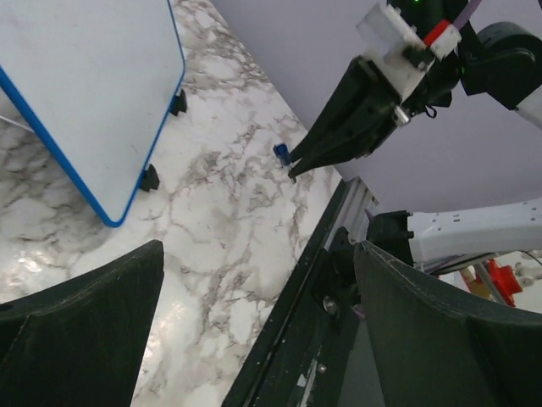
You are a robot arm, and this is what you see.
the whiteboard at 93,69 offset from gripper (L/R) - 6 inches left
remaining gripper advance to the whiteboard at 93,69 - 7 inches
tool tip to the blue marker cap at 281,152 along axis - 7 inches
